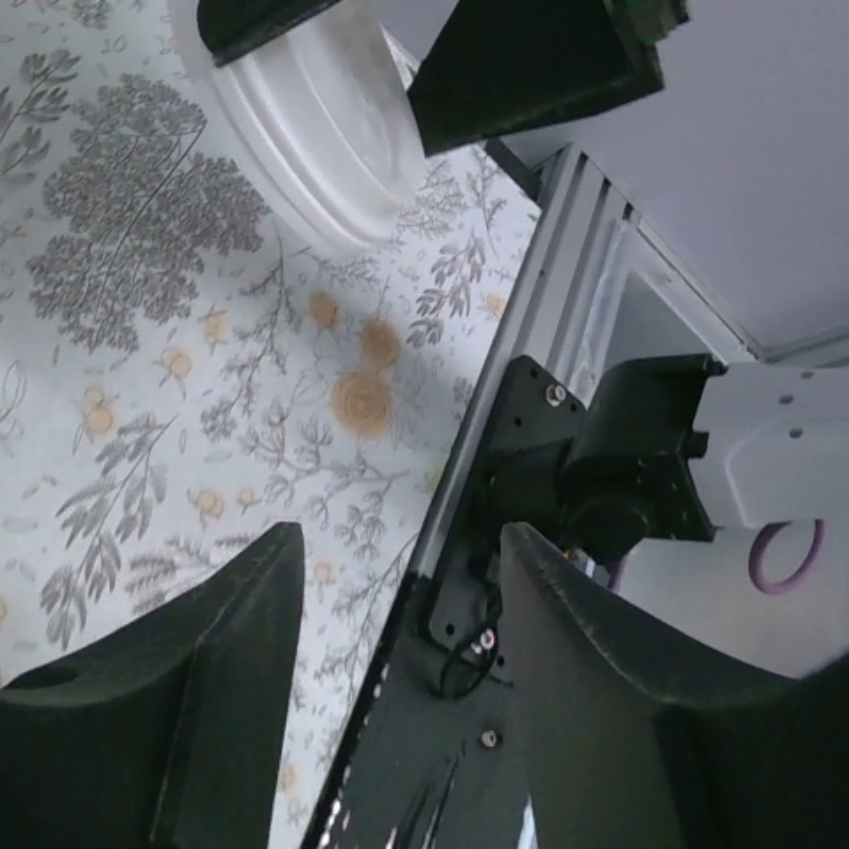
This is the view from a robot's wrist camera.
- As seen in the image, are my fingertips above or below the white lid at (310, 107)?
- The fingertips appear below the white lid at (310, 107) in the image.
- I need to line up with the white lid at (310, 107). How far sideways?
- Best guess: 2.3 centimeters to the left.
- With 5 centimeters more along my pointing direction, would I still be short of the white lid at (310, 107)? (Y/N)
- Y.
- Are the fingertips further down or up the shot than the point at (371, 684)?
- The fingertips are further up in the shot.
